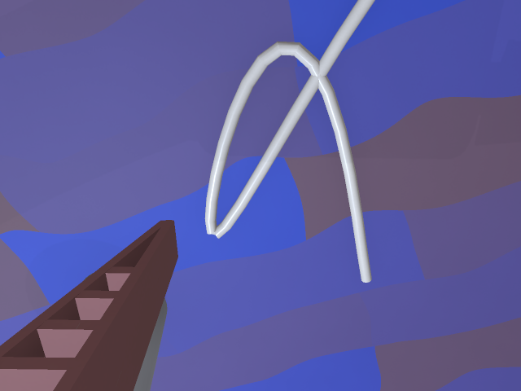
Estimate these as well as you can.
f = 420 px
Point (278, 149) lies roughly 2.9 in from the fingertips.
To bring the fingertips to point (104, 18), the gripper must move 3.6 in left, 2.1 in up and 2.9 in forward.
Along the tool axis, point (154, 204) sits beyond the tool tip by 2.9 in.
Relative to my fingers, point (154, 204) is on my left.
